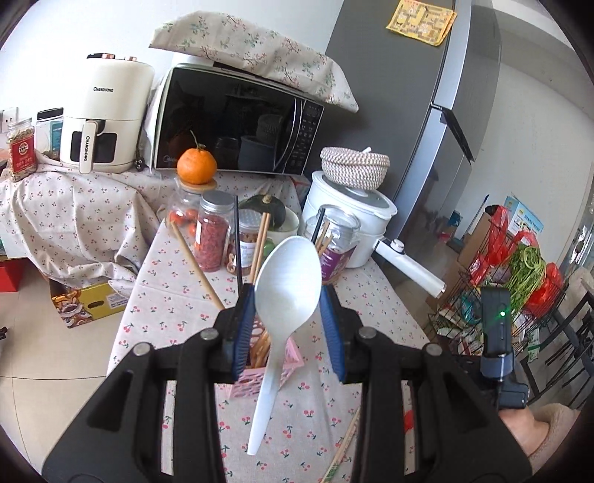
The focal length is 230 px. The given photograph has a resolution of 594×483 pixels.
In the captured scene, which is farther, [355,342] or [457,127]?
[457,127]

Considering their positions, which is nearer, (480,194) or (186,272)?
(186,272)

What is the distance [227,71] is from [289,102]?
0.639 feet

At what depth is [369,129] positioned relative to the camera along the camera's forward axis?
2.245ft

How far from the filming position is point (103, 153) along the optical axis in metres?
0.385

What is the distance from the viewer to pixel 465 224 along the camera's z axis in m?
2.084

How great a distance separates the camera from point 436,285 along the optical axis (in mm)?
427

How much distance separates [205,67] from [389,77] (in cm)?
58.7

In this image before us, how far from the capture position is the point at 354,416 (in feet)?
0.781

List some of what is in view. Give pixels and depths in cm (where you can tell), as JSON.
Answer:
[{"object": "pink basket", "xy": [290, 356]}, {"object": "tablecloth", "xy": [178, 293], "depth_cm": 34.7}, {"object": "white plastic spoon", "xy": [286, 293], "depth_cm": 12.5}]

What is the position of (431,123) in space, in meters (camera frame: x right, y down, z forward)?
(0.425, -0.321, 0.514)

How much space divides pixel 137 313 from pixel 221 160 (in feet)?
1.360

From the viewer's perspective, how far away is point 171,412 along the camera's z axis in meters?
0.183

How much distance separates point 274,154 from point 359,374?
622mm

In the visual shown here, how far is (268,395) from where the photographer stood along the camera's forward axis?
98mm

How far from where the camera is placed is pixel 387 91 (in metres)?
0.602

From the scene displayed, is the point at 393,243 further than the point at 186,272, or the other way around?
the point at 393,243

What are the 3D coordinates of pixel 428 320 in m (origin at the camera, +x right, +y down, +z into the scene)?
(0.484, 0.299, 0.632)
